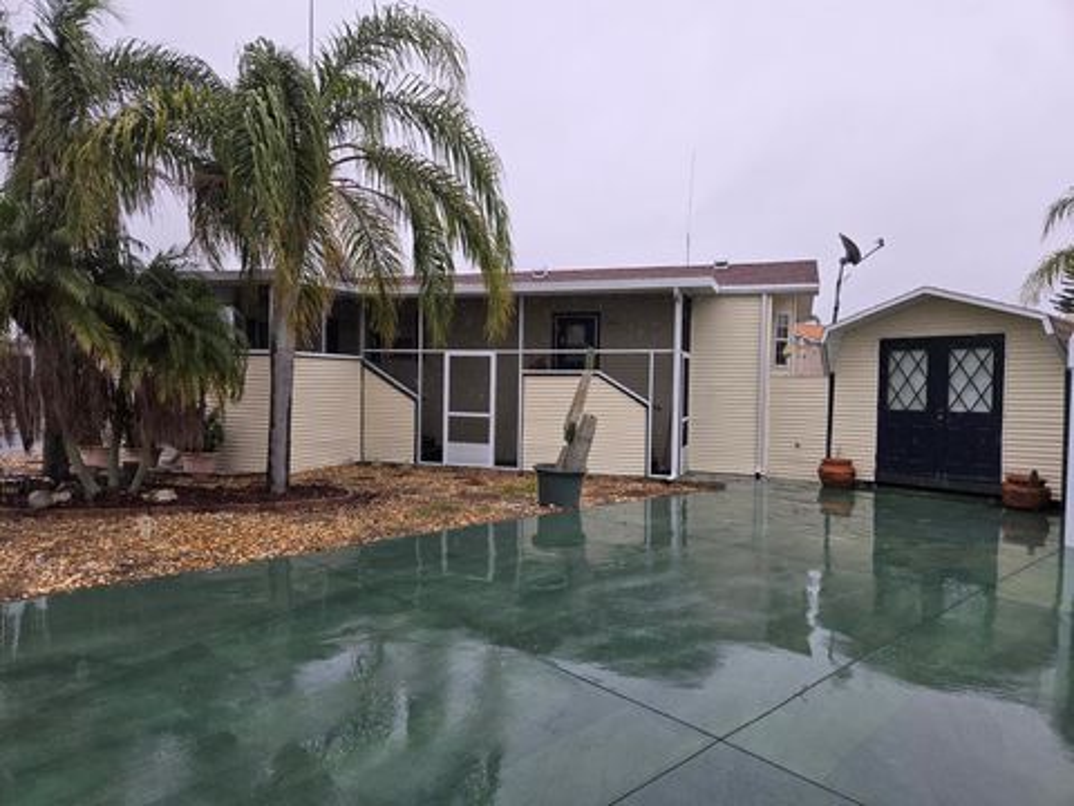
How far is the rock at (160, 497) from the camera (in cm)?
824.2
